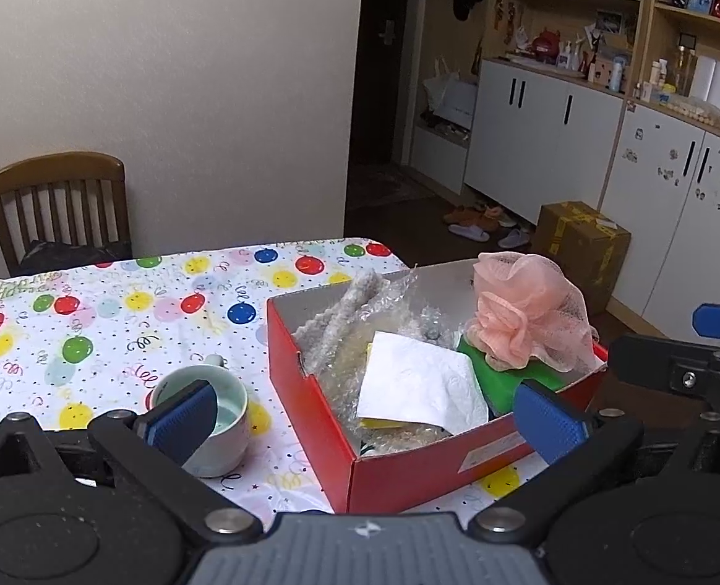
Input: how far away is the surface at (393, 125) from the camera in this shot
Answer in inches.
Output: Looking through the camera, the surface at (393, 125) is about 121.9 inches away.
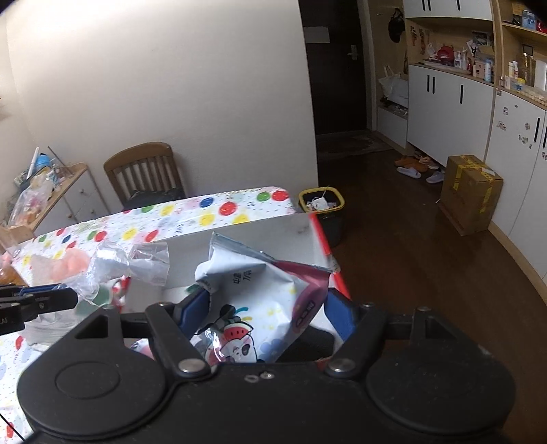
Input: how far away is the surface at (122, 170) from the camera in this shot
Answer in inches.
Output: Looking through the camera, the surface at (122, 170) is about 45.9 inches away.
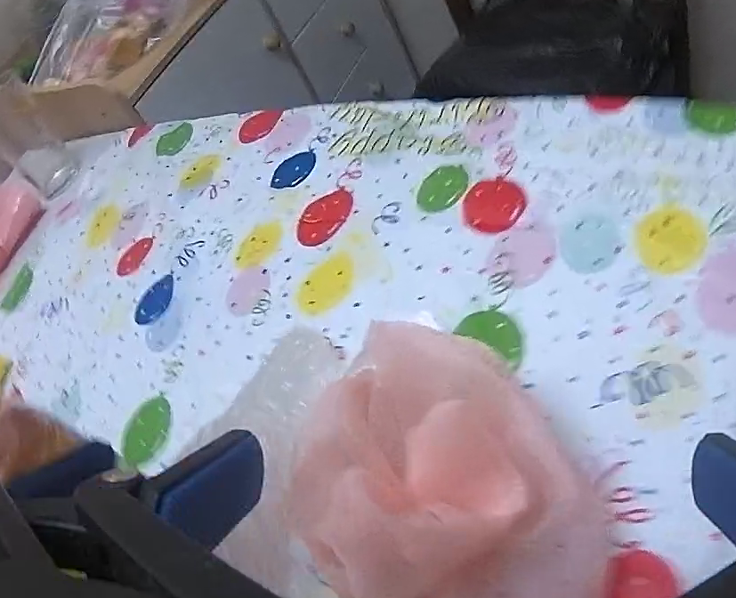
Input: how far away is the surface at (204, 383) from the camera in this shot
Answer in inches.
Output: Looking through the camera, the surface at (204, 383) is about 16.1 inches away.
